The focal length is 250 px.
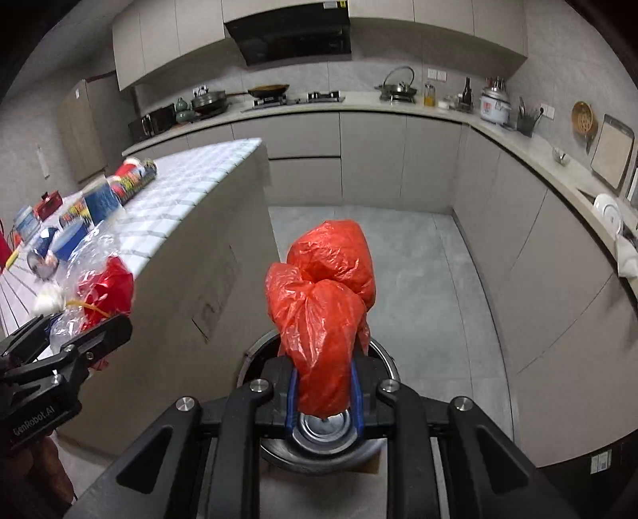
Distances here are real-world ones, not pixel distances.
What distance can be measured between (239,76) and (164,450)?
2.466 metres

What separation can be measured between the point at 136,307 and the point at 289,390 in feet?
0.829

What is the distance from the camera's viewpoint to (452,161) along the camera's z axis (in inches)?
55.35

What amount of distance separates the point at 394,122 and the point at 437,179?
1.708 ft

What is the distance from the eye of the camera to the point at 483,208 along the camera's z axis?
1.165m

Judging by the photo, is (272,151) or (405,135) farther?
(272,151)

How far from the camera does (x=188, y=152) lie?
54.6 centimetres

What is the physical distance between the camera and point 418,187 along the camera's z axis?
1.622 meters

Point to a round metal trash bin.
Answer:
(319, 435)

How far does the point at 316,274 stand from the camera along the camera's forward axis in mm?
126

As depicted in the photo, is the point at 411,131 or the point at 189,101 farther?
the point at 189,101

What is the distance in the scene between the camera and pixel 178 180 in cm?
39.8

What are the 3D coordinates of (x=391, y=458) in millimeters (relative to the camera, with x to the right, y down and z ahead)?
(18, 48, 49)

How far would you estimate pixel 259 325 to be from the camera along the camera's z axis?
2.224 feet

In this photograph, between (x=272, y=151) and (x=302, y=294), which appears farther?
(x=272, y=151)

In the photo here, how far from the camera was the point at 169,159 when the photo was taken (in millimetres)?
545

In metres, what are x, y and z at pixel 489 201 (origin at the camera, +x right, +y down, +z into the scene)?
(0.925, -0.407, 1.074)

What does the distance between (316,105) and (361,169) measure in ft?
1.813

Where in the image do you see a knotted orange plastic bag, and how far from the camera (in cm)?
[325,311], 10.5 cm
